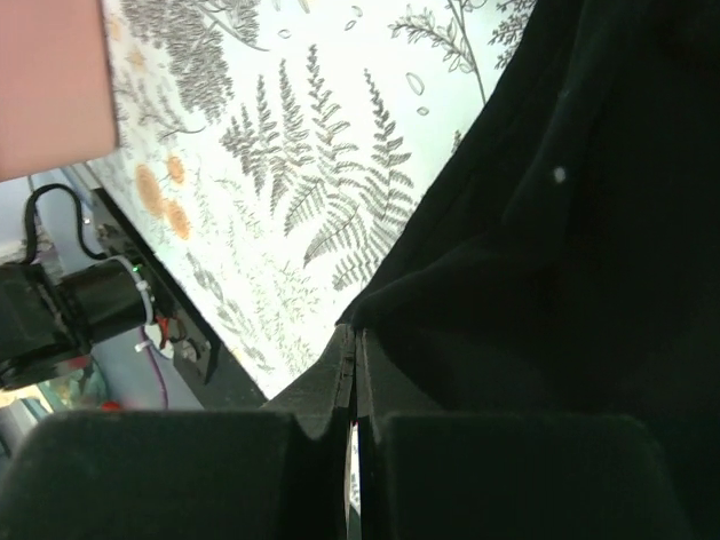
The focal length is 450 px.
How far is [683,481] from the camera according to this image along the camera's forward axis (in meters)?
0.135

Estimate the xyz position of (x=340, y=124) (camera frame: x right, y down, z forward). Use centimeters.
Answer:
(-0.8, -5.8, 17.8)

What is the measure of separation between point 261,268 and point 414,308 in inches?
4.76

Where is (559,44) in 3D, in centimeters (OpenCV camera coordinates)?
(5.4, -6.1, 12.1)

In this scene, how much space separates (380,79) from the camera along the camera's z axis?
0.158m

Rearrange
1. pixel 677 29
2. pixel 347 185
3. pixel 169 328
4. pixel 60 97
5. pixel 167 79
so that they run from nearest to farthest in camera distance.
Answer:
pixel 677 29 → pixel 347 185 → pixel 167 79 → pixel 60 97 → pixel 169 328

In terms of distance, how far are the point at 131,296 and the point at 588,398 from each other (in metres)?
0.337

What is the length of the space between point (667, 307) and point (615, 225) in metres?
0.027

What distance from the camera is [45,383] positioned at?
24.70 inches

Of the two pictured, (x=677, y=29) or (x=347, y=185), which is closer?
(x=677, y=29)

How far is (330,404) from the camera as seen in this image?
8.2 centimetres

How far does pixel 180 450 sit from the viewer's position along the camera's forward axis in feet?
0.107

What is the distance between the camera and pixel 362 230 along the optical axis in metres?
0.191

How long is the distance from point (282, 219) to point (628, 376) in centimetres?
16.3

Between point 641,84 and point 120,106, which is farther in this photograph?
point 120,106

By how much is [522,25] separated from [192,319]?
0.305 m

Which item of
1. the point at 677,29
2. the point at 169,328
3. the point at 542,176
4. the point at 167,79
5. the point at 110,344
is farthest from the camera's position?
the point at 110,344

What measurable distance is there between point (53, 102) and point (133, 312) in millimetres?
162

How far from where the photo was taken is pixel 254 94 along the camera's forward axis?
0.681 feet

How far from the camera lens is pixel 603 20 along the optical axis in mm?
111

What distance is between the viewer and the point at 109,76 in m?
0.304

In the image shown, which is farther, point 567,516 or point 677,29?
point 677,29

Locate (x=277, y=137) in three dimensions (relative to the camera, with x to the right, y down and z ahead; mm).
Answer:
(-38, -61, 208)
